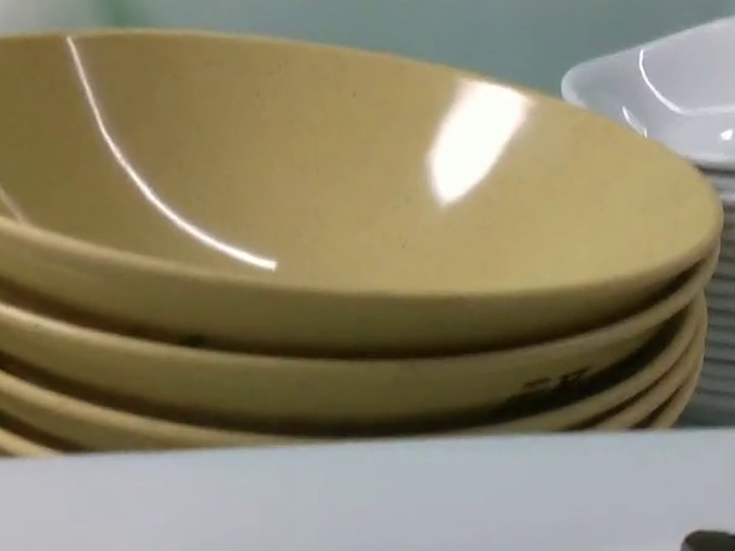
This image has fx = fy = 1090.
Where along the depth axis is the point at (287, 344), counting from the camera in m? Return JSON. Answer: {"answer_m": 0.210}
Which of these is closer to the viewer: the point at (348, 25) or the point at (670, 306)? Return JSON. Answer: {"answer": "point at (670, 306)"}
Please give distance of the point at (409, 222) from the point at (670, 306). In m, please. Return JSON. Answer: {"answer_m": 0.144}
